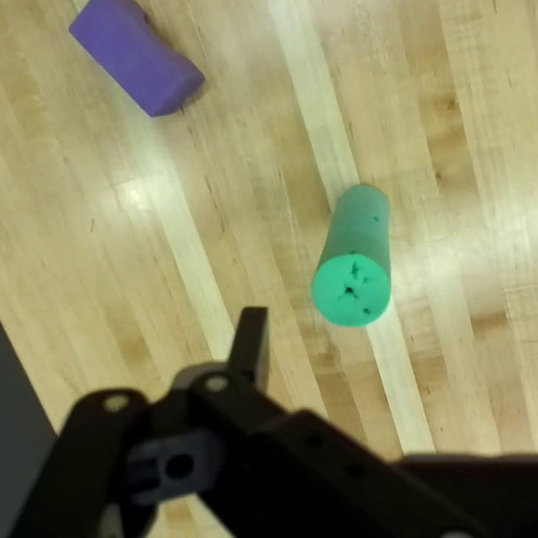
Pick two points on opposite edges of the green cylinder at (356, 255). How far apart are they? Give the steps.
Actual span ≈ 3.5 cm
Endpoints: (321, 255), (389, 255)
Span in the image = 389 - 321 = 68 px
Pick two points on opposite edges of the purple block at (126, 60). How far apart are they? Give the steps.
Actual span ≈ 3.8 cm
Endpoints: (111, 75), (155, 35)
Span in the image = sqrt((155 - 111)^2 + (75 - 35)^2) = 59 px
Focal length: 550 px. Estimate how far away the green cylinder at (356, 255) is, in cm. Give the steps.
Depth = focal length * actual span / span in the image = 550 * 3.5 / 68 = 28.3 cm
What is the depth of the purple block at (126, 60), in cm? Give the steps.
Depth = focal length * actual span / span in the image = 550 * 3.8 / 59 = 35.4 cm
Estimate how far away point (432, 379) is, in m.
0.445
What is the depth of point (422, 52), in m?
0.365
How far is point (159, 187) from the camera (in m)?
0.422
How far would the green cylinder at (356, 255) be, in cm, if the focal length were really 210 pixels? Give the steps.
Depth = focal length * actual span / span in the image = 210 * 3.5 / 68 = 10.8 cm
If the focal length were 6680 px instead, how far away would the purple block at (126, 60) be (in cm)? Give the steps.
Depth = focal length * actual span / span in the image = 6680 * 3.8 / 59 = 430.2 cm
